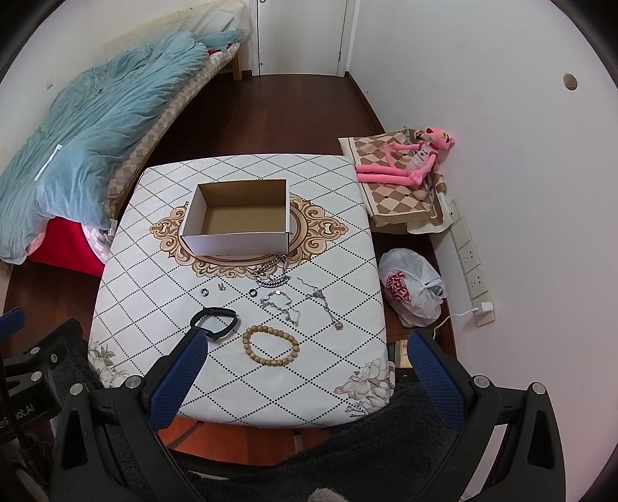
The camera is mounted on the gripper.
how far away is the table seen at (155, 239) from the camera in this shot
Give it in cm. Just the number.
42.6
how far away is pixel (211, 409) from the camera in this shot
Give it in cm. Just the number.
29.8
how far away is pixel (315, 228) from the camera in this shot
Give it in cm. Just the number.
45.6
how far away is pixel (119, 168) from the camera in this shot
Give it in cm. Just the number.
52.7
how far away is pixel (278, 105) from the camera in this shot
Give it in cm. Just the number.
150.4
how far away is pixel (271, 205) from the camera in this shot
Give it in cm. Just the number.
47.1
